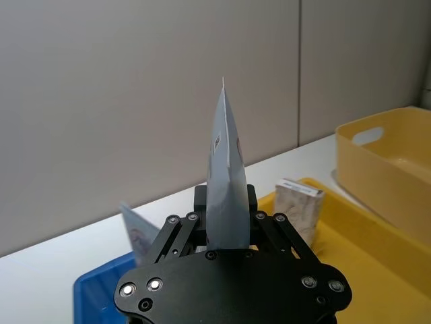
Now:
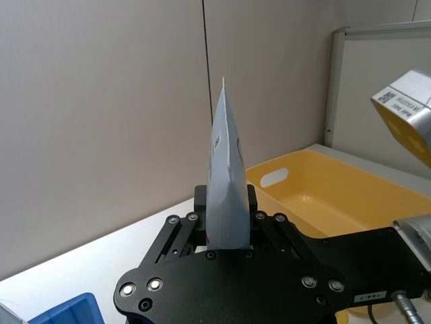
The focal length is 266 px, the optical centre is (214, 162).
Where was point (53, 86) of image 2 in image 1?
[160, 40]
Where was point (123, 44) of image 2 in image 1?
out of view
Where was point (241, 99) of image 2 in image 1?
[332, 53]
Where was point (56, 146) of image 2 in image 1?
[160, 100]
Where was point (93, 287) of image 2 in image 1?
hidden
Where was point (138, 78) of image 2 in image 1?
[233, 31]
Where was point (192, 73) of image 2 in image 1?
[284, 25]
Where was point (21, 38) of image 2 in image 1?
out of view
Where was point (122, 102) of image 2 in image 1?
[217, 57]
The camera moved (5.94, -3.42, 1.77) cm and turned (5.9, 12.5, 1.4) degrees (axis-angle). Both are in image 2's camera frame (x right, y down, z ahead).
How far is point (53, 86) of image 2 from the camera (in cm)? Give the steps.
Match in image 1: (160, 40)
Lens distortion: small
With the camera's turn undone = (160, 40) rotated by (-5.9, -12.5, -1.4) degrees = (97, 67)
Shift in x = 97 - 53 = 44 px
Pixels from centre = 97 - 214 = -117 px
Depth = (focal length * move right - pixels from centre * move ahead) / shift = (266 * 5.94 - (-117) * 1.77) / 44 = (1580.04 - (-207.09)) / 44 = 1787.13 / 44 = 40.6 cm
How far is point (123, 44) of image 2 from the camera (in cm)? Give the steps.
Match in image 1: out of view, so can't triangulate
Depth ≈ 44.2 cm
